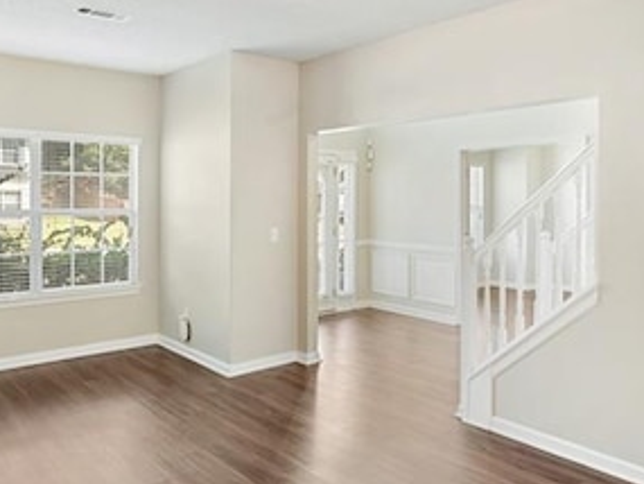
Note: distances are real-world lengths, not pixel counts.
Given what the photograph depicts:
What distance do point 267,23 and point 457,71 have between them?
134 centimetres

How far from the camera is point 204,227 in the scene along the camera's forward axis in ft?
18.0

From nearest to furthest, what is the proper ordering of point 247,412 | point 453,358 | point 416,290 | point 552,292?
1. point 552,292
2. point 247,412
3. point 453,358
4. point 416,290

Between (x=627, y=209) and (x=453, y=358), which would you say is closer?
(x=627, y=209)

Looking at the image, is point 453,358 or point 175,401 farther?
point 453,358

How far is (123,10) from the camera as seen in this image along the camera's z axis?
3948 mm

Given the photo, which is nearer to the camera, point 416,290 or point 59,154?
point 59,154

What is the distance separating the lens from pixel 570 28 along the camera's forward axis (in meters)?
3.25

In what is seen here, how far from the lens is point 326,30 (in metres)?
4.32

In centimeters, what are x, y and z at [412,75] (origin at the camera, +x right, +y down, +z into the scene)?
(66, -120, 431)

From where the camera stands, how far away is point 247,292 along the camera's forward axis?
17.2ft

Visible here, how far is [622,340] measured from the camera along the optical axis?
3.13m

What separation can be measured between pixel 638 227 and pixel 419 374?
2565 mm

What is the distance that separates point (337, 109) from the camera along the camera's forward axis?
16.6 ft

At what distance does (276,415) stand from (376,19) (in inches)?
108

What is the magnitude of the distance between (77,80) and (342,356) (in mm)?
3463

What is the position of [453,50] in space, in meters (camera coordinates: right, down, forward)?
(0.89, -1.29, 3.98)

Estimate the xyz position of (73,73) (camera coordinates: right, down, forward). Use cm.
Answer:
(-220, -152, 564)

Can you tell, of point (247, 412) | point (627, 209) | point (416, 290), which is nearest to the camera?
point (627, 209)

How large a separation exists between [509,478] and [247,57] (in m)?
3.68

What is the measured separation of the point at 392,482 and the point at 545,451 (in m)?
0.95

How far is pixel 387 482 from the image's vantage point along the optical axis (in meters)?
3.25

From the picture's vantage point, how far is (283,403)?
4484mm
